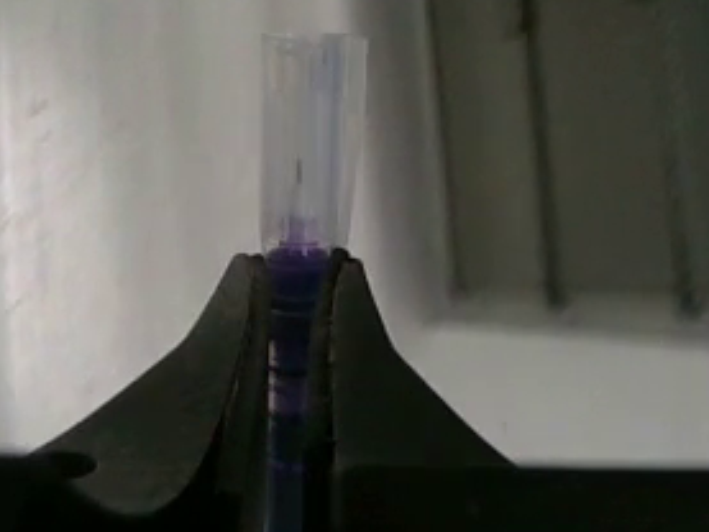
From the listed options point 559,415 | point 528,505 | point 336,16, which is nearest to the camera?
point 528,505

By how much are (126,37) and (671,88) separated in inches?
6.19

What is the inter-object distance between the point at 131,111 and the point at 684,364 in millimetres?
248

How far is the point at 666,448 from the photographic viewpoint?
40.9cm

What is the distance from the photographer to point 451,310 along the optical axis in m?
0.355

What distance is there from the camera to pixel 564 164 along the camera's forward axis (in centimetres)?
29.7

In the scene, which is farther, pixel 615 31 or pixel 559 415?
pixel 559 415

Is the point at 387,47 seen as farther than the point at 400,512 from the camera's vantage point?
Yes

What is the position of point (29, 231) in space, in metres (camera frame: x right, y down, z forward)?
(-0.092, -0.010, 0.281)

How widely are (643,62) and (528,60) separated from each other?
1.82 inches

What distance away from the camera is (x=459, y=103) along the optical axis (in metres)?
0.337

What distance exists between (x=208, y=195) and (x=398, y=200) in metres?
0.069

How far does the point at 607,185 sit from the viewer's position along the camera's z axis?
283mm

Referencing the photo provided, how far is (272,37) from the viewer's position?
320 mm

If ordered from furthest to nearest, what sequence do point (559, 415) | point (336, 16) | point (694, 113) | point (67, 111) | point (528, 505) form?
point (559, 415)
point (336, 16)
point (67, 111)
point (694, 113)
point (528, 505)

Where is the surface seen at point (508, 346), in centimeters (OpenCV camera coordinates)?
(5.5, 2.8, 36.8)

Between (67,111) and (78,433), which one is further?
(67,111)

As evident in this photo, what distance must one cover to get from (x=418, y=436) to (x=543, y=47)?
23.4 cm

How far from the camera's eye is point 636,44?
269mm

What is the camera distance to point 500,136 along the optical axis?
12.60 inches

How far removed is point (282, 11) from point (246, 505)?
249 millimetres

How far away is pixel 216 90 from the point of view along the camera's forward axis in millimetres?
310

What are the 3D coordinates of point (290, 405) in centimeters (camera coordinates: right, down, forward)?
(-0.8, 1.8, 13.1)
